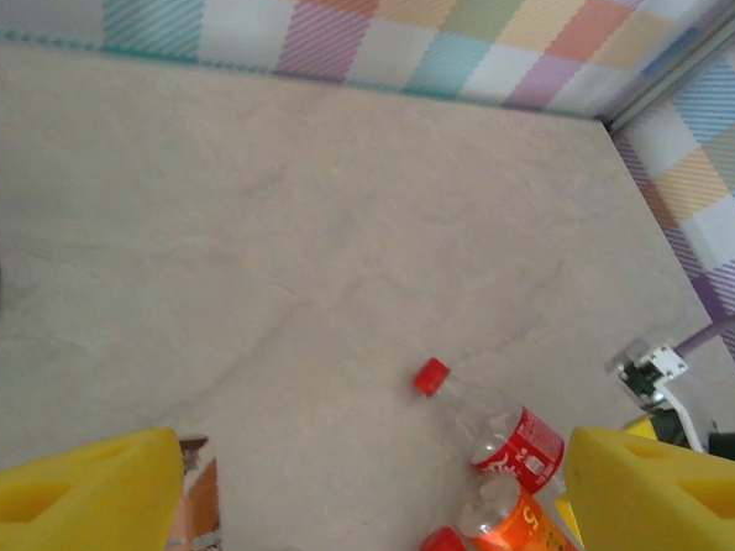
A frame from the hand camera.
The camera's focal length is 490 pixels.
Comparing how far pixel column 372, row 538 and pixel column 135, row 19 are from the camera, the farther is pixel column 135, row 19.
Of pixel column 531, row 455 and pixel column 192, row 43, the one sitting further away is pixel column 192, row 43.
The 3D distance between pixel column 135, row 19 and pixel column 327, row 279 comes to 312 millimeters.
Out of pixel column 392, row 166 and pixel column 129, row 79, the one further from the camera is pixel column 392, row 166.
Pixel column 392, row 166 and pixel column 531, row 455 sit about 328 millimeters from each other.
